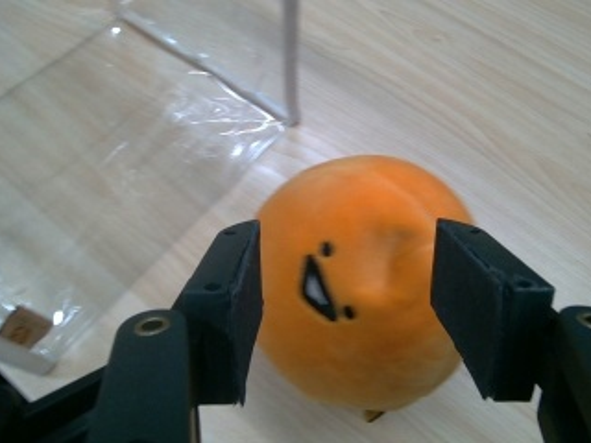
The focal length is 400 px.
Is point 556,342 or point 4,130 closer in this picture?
point 556,342

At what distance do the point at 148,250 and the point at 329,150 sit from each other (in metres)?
0.153

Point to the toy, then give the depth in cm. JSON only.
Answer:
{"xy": [357, 211], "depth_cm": 16.7}

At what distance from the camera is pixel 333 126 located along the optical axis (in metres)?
0.324

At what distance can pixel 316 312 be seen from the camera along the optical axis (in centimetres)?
16.2

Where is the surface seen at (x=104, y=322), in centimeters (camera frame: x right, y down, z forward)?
(-12.2, 6.5, 26.2)

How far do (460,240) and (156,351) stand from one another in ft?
0.213

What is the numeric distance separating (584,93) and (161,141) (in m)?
0.366

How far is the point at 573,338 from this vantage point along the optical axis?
0.201 feet

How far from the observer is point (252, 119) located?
32.6 centimetres

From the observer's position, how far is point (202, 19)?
0.373 meters

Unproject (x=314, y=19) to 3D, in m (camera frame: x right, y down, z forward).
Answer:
(0.018, -0.189, 0.374)

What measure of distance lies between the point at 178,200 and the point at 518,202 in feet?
0.839

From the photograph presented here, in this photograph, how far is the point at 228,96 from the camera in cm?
33.5

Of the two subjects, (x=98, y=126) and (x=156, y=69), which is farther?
(x=156, y=69)

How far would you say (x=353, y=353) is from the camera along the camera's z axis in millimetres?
159

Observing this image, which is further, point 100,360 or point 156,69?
point 156,69

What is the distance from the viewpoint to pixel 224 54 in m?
0.356
